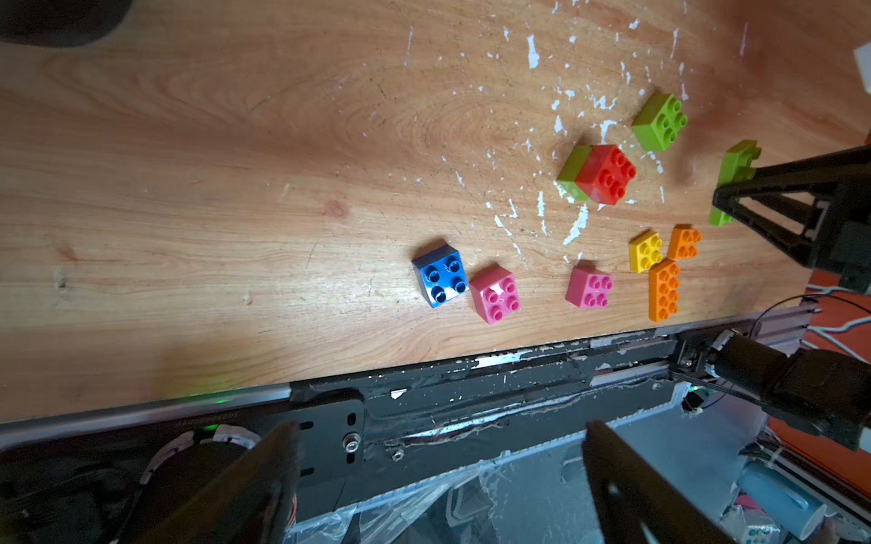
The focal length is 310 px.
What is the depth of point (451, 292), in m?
0.225
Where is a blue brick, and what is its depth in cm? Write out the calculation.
Position in the image: (440, 270)
Edge pixels: (430, 252), (452, 298)
Apparent size = √((452 − 430)² + (298 − 252)²) = 51 px
Physical size ≈ 3.6 cm
Distance = focal length × physical size ÷ apparent size = 310 × 3.6 ÷ 51 = 21.9 cm
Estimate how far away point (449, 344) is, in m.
0.261
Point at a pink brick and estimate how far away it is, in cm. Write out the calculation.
Position in the image: (494, 288)
Edge pixels: (474, 303), (515, 285)
Apparent size = √((515 − 474)² + (303 − 285)²) = 45 px
Physical size ≈ 3.5 cm
Distance = focal length × physical size ÷ apparent size = 310 × 3.5 ÷ 45 = 24.1 cm
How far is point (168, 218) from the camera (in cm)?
16.6
